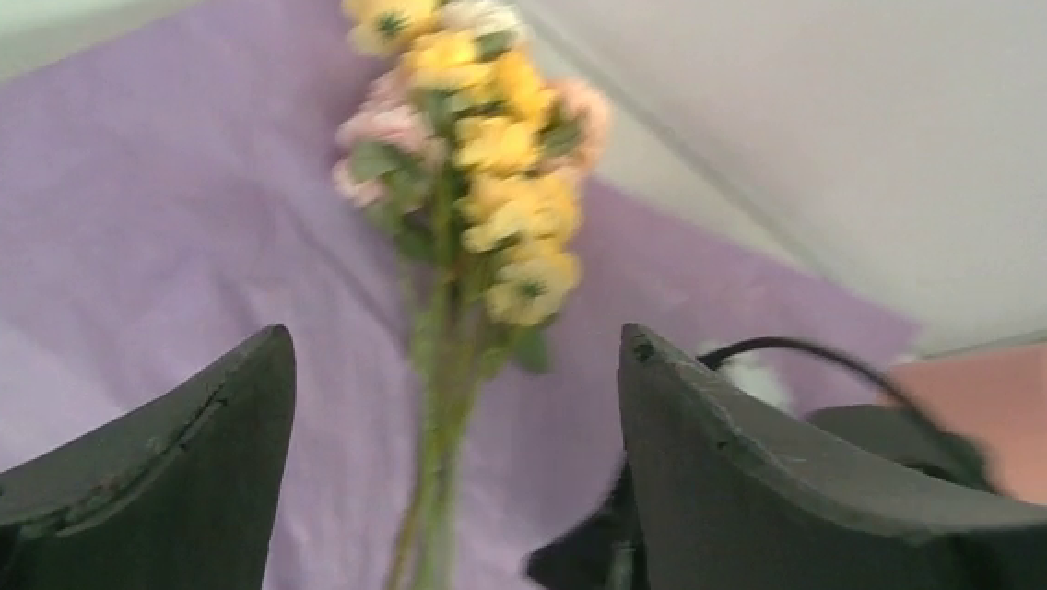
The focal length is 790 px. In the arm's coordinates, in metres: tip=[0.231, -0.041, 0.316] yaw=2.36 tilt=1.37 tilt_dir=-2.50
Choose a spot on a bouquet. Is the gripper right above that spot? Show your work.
Bouquet: at (472, 139)
Going straight down, the gripper lands at: (87, 510)
Offset right in the picture ≈ 0.185 m
Offset up in the picture ≈ 0.245 m
Picture right, in the arm's axes = (cos(yaw), sin(yaw)) = (cos(2.36), sin(2.36)) = (-0.710, 0.704)
Picture up, in the arm's axes = (-sin(yaw), cos(yaw)) = (-0.704, -0.710)
Move = offset right × picture right + offset up × picture up = 0.185 × (-0.710, 0.704) + 0.245 × (-0.704, -0.710) = (-0.304, -0.044) m
Target = tip + move = (0.231, -0.041) + (-0.304, -0.044) = (-0.073, -0.085) m
Distance to move = √((-0.304)² + (-0.044)²) = 0.307 m
Lined up (within 0.02 m)? 0.307 ≥ 0.02, so no
